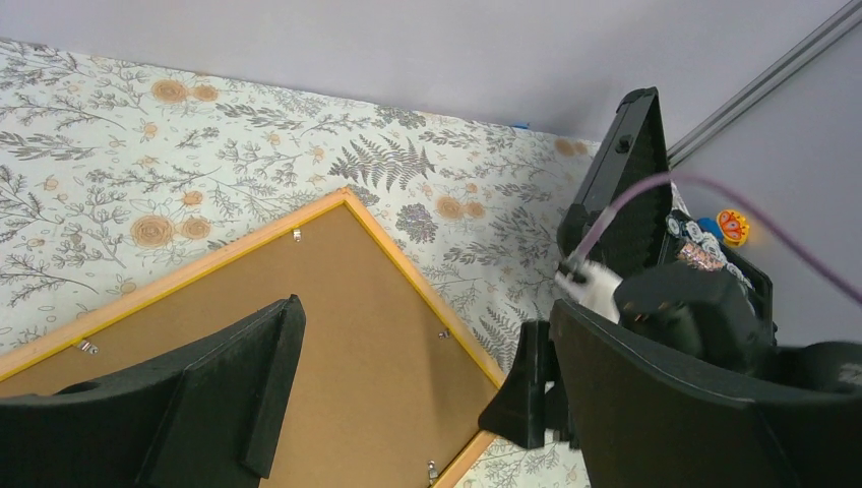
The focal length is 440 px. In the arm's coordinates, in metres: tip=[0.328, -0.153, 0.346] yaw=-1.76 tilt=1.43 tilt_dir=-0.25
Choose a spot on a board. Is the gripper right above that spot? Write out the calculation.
Board: pixel (396, 385)
Spot straight below the gripper: (304, 437)
Error right in the picture ≈ 0.090 m
Error up in the picture ≈ 0.057 m
Picture right, in the arm's axes = (cos(yaw), sin(yaw)) = (cos(-1.76), sin(-1.76)) = (-0.188, -0.982)
Picture up, in the arm's axes = (-sin(yaw), cos(yaw)) = (0.982, -0.188)
Move = error right · picture right + error up · picture up = 0.090 · (-0.188, -0.982) + 0.057 · (0.982, -0.188) = (0.039, -0.099) m
Goal = tip + move = (0.328, -0.153) + (0.039, -0.099) = (0.367, -0.252) m
Length of the move = √(0.039² + (-0.099)²) = 0.106 m
Lined up (within 0.02 m)? 0.106 ≥ 0.02, so no
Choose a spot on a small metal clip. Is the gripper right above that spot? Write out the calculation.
Small metal clip: pixel (84, 345)
Spot straight below the gripper: (304, 437)
Error right in the picture ≈ -0.202 m
Error up in the picture ≈ 0.065 m
Picture right, in the arm's axes = (cos(yaw), sin(yaw)) = (cos(-1.76), sin(-1.76)) = (-0.188, -0.982)
Picture up, in the arm's axes = (-sin(yaw), cos(yaw)) = (0.982, -0.188)
Move = error right · picture right + error up · picture up = -0.202 · (-0.188, -0.982) + 0.065 · (0.982, -0.188) = (0.102, 0.186) m
Goal = tip + move = (0.328, -0.153) + (0.102, 0.186) = (0.430, 0.033) m
Length of the move = √(0.102² + 0.186²) = 0.212 m
Lined up (within 0.02 m)? 0.212 ≥ 0.02, so no
